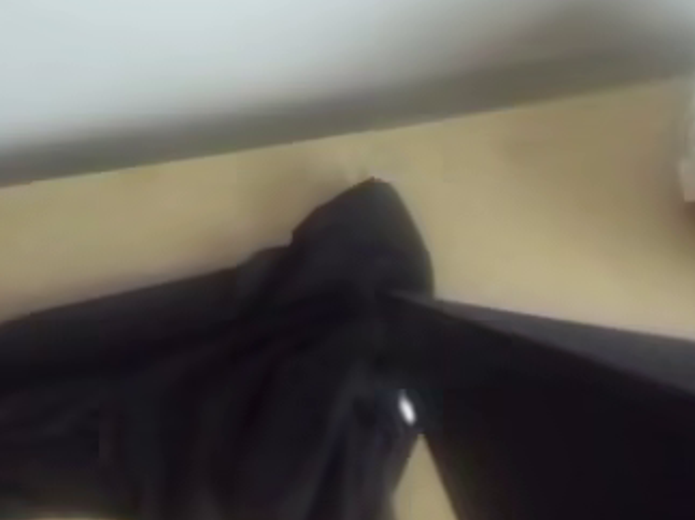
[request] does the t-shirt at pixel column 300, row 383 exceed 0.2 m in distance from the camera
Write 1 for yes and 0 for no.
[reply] 1
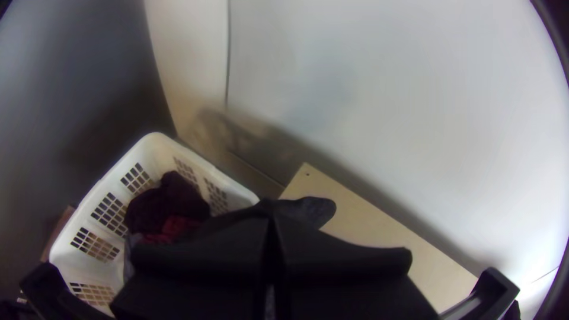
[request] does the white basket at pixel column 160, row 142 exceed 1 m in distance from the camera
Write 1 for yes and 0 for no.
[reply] 0
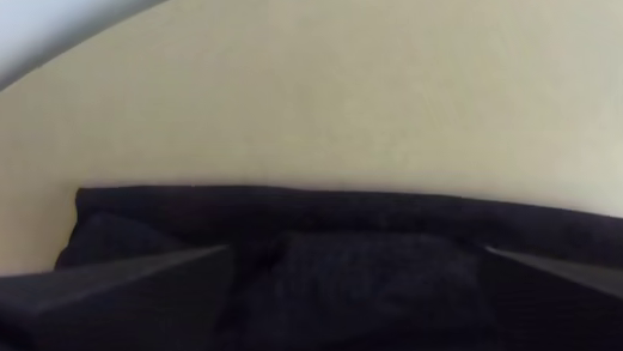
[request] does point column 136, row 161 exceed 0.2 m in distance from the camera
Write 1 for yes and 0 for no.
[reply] 1
